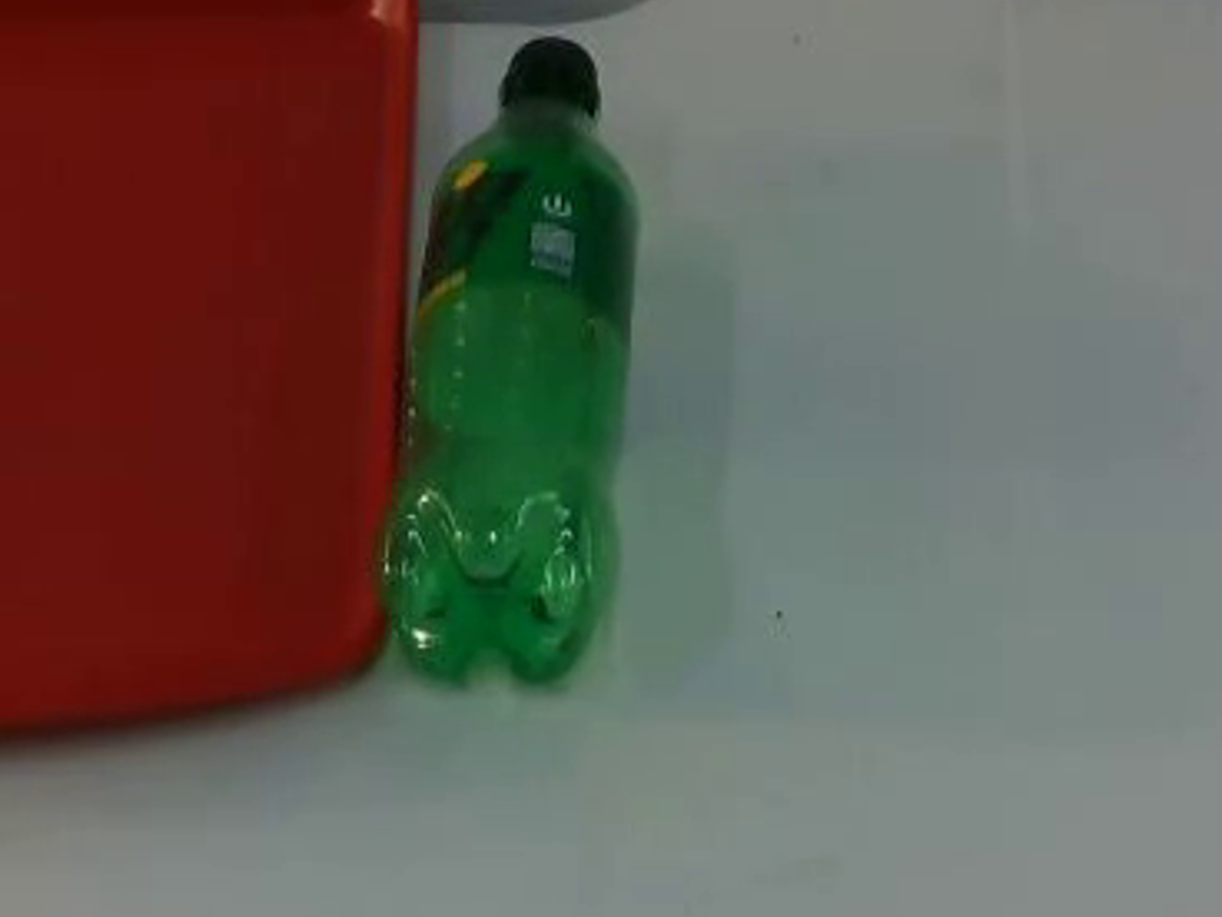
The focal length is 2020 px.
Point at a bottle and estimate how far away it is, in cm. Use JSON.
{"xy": [496, 543], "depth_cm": 48.1}
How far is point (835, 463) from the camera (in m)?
0.56
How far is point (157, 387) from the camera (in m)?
0.60
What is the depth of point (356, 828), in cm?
48.9
